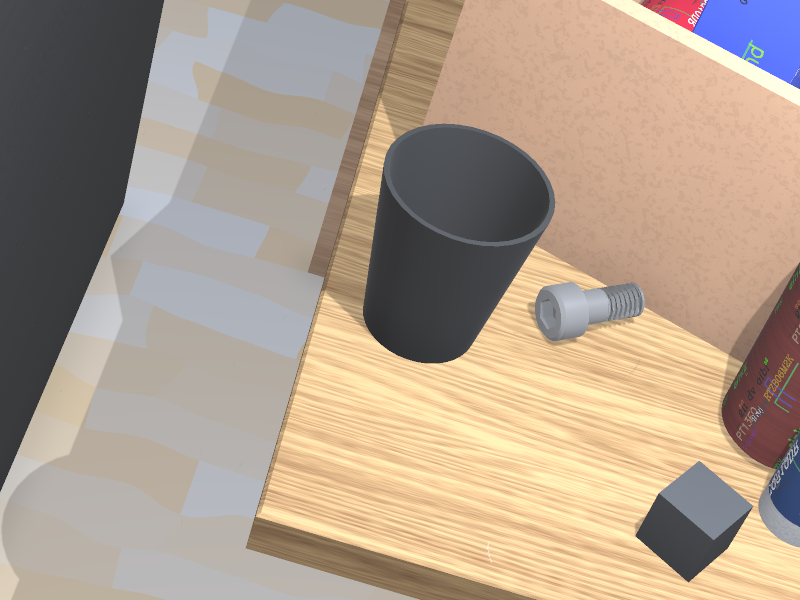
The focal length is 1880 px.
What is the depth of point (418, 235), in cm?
93.8
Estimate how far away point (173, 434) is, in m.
1.817
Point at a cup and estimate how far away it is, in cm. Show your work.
Location: (435, 268)
Edge pixels: (443, 362), (477, 128)
Size in pixels = sqrt((477 - 443)**2 + (362 - 128)**2) = 236 px
Physical size ~ 12.7 cm
Distance = focal length * physical size / size in pixels = 1880 * 12.7 / 236 = 101.2 cm
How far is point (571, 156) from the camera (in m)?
1.052
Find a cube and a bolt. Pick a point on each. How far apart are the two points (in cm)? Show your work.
Cube: at (693, 521), depth ~ 93.0 cm
Bolt: at (584, 307), depth ~ 103.2 cm
Gap in the image plane ~ 11.4 cm
Depth gap = 103.2 - 93.0 = 10.2 cm
Distance = sqrt(gap in the image plane**2 + depth gap**2) = sqrt(11.4**2 + 10.2**2) = 15.3 cm
